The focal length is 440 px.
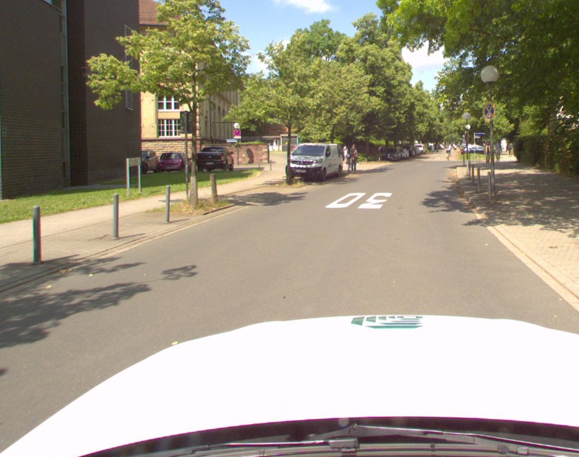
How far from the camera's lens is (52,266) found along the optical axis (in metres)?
6.89

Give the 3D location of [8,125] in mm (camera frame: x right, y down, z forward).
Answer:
(-8702, -3409, 15910)

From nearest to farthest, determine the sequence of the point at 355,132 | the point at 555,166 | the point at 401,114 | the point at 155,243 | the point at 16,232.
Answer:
the point at 155,243 < the point at 16,232 < the point at 555,166 < the point at 355,132 < the point at 401,114

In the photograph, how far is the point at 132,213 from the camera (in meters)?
11.6

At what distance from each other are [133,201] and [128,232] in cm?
550

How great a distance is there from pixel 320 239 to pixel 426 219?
2.86 metres

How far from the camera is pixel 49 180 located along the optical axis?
1862 cm

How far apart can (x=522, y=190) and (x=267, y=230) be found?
861 cm

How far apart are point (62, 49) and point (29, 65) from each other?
4563 millimetres

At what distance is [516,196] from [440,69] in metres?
17.9

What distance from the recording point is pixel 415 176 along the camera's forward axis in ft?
74.4

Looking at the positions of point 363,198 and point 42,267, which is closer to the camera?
point 42,267

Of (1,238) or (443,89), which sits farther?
(443,89)

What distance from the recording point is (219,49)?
36.8 feet

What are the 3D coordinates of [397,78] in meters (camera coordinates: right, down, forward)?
(10.87, -14.72, 41.56)

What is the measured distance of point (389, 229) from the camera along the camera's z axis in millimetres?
8030

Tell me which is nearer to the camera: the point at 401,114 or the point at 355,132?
the point at 355,132

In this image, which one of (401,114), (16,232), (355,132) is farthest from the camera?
(401,114)

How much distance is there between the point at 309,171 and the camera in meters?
21.5

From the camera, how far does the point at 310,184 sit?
20.0 metres

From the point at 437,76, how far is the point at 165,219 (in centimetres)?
2142

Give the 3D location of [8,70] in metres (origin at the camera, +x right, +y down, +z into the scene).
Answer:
(-8.77, -5.14, 15.64)

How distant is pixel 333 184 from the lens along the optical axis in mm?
19322
